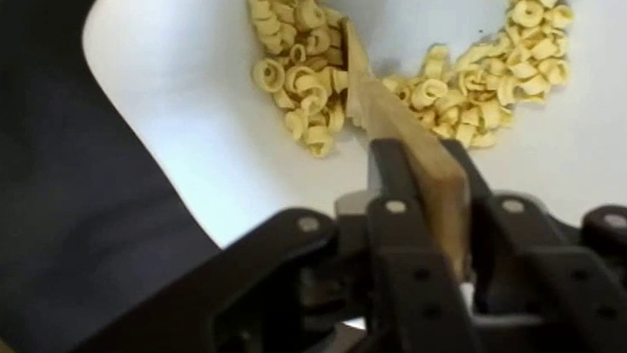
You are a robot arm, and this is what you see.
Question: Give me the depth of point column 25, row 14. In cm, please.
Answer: Point column 25, row 14 sits about 40.2 cm away.

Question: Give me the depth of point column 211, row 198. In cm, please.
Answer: Point column 211, row 198 sits about 29.0 cm away.

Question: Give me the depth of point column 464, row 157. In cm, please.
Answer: Point column 464, row 157 sits about 15.8 cm away.

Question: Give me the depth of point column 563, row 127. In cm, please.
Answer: Point column 563, row 127 sits about 38.8 cm away.

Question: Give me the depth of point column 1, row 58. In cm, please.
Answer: Point column 1, row 58 sits about 41.4 cm away.

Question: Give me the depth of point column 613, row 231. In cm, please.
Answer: Point column 613, row 231 sits about 12.0 cm away.

